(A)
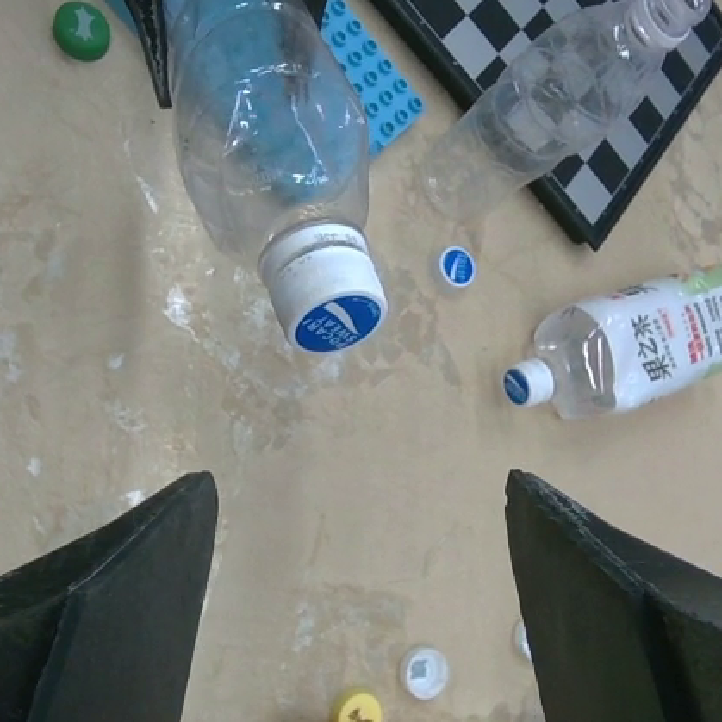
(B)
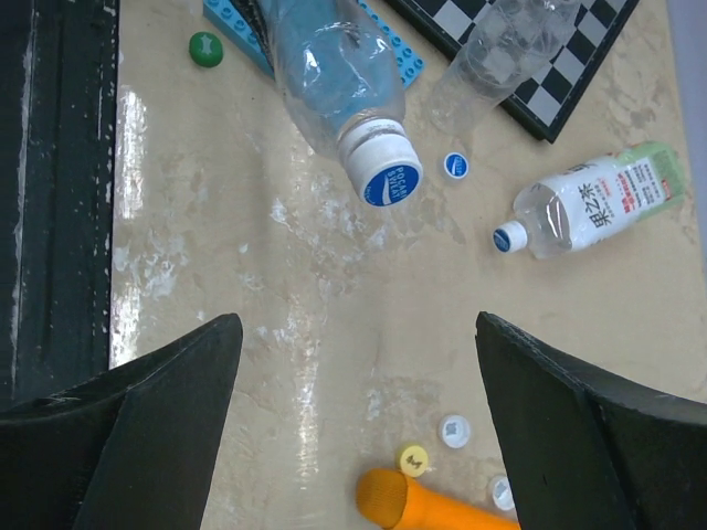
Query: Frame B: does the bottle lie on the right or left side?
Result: Right.
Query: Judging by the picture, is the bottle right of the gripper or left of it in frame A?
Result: Right.
